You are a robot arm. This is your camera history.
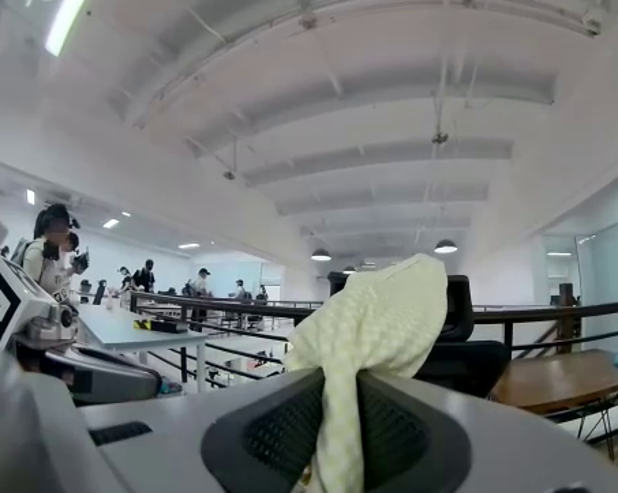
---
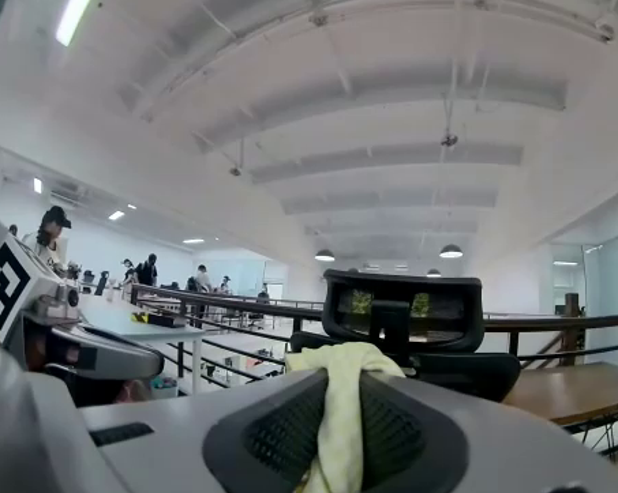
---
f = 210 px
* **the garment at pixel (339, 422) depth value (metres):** 0.08
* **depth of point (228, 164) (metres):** 4.27
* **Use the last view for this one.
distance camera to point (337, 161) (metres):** 3.91
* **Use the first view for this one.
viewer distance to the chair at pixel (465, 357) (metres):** 0.31
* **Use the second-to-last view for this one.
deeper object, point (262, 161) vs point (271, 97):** point (262, 161)
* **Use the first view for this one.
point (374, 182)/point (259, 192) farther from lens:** point (259, 192)
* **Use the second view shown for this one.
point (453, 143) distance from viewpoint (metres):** 1.94
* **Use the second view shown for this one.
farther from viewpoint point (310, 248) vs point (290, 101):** point (310, 248)
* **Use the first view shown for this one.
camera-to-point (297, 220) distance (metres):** 6.06
